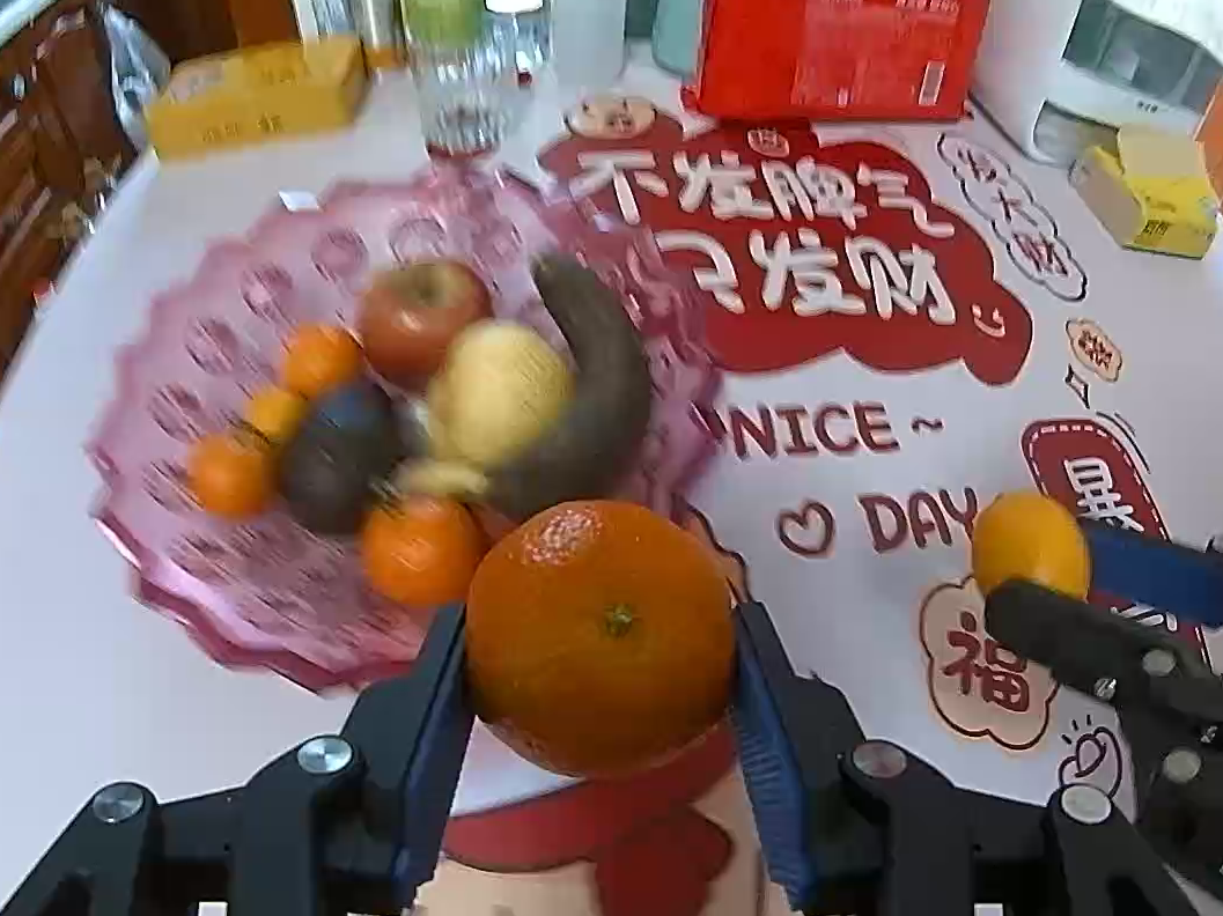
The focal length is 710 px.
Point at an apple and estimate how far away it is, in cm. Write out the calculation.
Position in the image: (422, 315)
Edge pixels: (367, 363), (463, 263)
Apparent span = sqrt((463 - 367)**2 + (363 - 263)**2) = 139 px
Physical span ~ 6.5 cm
Depth = focal length * physical span / apparent span = 710 * 6.5 / 139 = 33.2 cm
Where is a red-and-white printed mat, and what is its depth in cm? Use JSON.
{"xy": [827, 309], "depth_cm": 41.0}
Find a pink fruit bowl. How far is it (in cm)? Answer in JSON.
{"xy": [226, 586], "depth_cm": 24.5}
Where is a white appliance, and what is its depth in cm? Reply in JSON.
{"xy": [1117, 8], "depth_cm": 38.8}
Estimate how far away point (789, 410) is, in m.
0.364
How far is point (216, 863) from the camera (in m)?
0.062
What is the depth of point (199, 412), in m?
0.305
